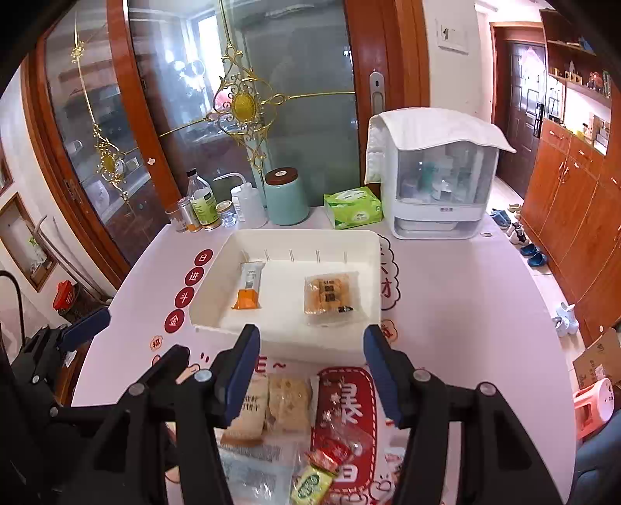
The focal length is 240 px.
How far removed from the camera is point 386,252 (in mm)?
530

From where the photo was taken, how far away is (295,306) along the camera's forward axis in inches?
18.06

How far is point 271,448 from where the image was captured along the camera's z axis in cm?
25.6

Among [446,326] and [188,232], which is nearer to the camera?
[446,326]

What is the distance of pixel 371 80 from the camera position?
438 mm

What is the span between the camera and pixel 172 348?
0.395ft

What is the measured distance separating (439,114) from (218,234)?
0.66 meters

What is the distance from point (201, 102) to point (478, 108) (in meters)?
0.77

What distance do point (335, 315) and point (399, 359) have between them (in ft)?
1.13

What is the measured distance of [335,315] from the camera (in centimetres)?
42.8

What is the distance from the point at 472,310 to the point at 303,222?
18.90 inches

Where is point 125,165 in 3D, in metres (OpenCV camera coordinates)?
(-0.741, -0.407, 0.664)

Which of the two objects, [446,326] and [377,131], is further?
[377,131]

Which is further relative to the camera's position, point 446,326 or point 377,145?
point 377,145

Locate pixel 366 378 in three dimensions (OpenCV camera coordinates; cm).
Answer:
(8.8, 17.6, 34.1)

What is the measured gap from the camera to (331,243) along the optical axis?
1.601 ft

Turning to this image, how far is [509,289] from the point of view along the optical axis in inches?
15.53

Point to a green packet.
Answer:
[310,483]
